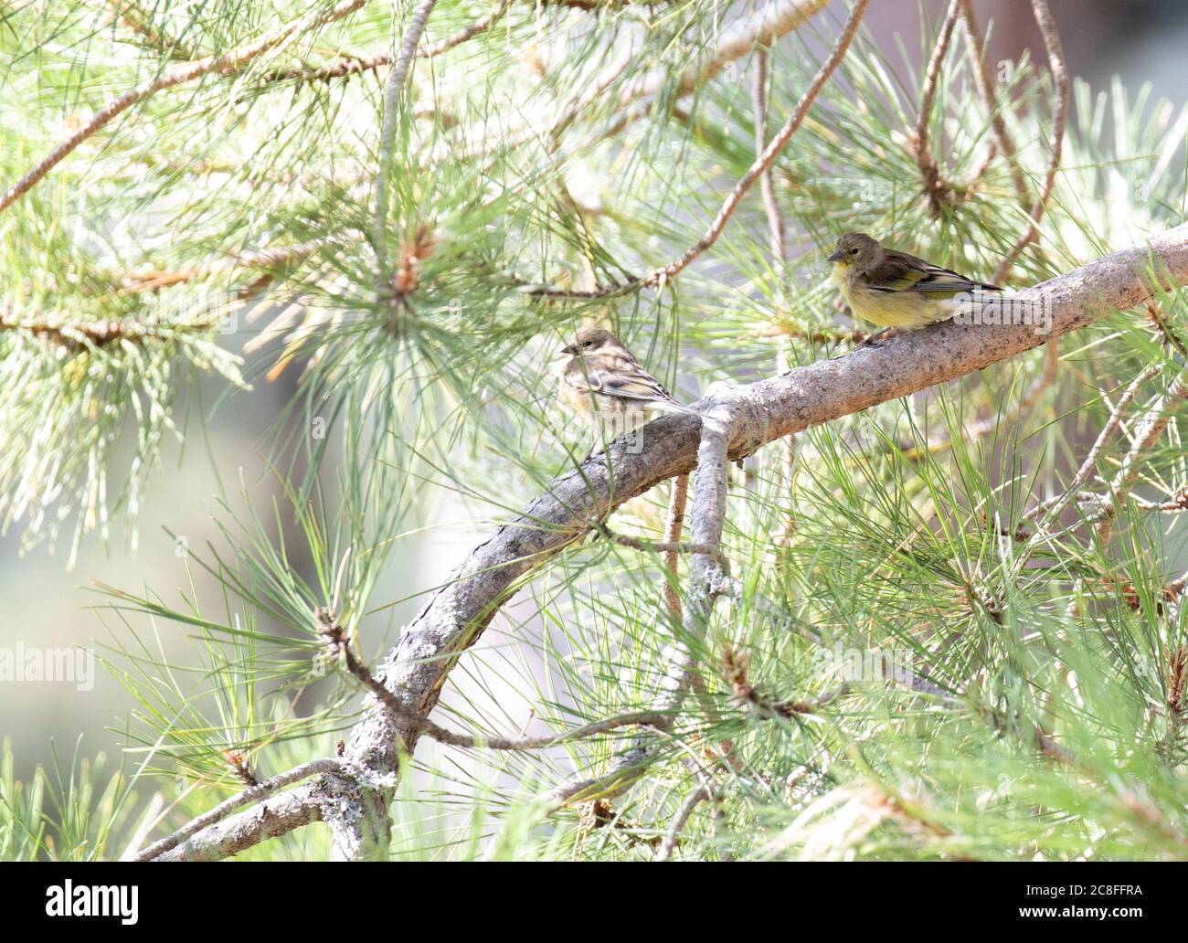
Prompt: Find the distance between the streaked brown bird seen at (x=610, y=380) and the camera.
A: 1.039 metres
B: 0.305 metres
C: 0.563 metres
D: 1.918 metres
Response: A

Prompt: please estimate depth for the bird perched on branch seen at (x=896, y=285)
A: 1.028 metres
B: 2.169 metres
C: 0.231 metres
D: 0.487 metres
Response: A

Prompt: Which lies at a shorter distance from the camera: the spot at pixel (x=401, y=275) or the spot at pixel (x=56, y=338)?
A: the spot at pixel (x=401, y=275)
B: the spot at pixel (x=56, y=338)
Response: A

